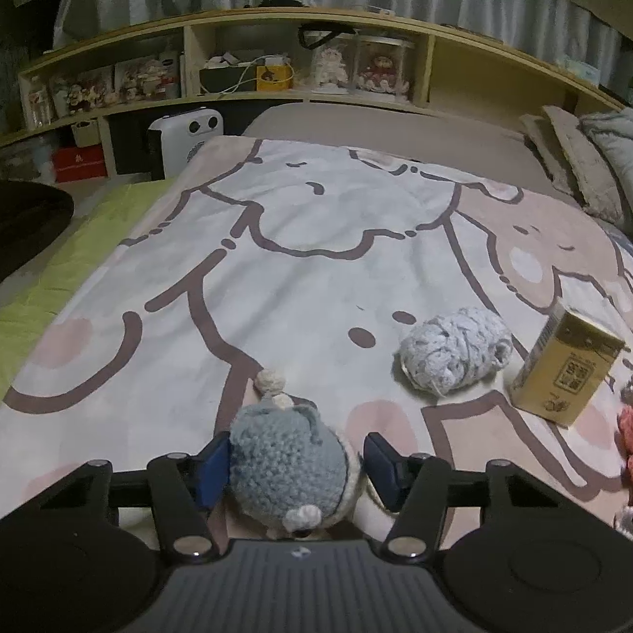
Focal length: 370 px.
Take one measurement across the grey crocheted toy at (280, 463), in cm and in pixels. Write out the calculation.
Physical span ≈ 4.8 cm
Edges: (231, 463), (359, 464)
Span in pixels = √((359 − 231)² + (464 − 463)²) = 128 px
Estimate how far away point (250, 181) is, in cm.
39.9
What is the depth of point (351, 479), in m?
0.13
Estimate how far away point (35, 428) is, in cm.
15.5
